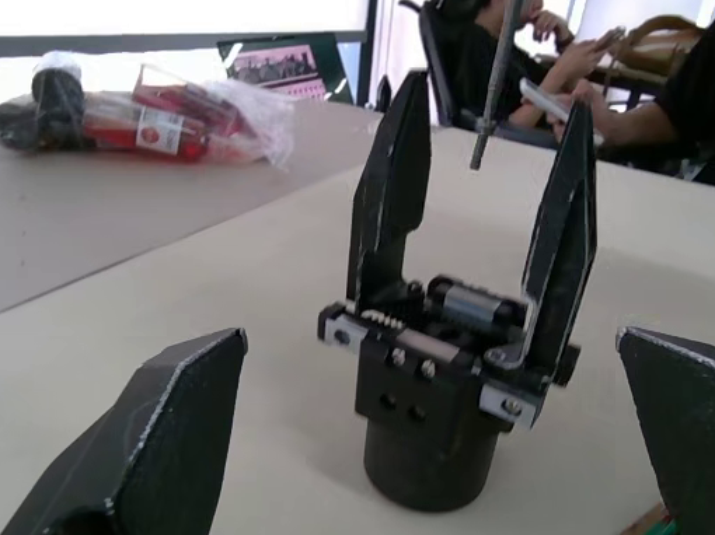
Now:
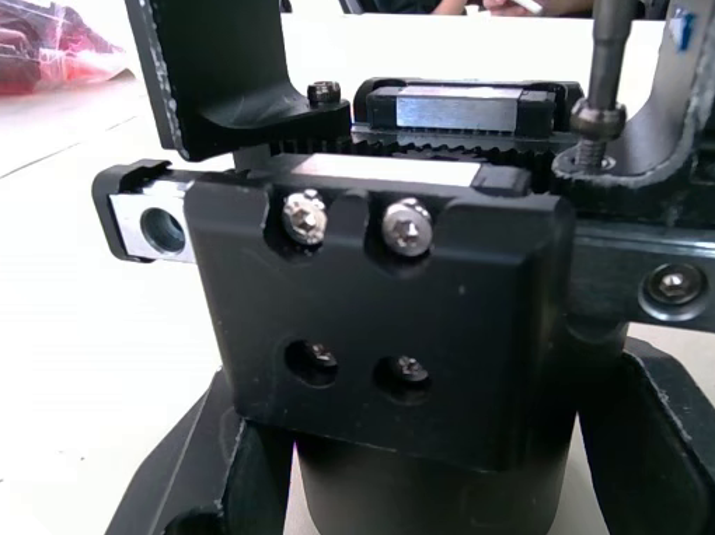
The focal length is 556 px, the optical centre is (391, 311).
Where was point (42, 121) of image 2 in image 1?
[207, 191]
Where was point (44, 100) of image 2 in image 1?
[206, 170]
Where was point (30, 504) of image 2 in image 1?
hidden
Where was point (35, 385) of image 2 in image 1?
hidden
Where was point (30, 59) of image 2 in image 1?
[204, 142]
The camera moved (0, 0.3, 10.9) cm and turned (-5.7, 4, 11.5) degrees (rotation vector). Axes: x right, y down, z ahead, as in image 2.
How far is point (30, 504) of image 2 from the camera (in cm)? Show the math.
In image 1: hidden, so can't triangulate
Estimated depth: about 10.5 cm
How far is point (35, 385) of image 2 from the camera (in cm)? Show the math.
In image 1: hidden, so can't triangulate
Estimated depth: about 13.1 cm
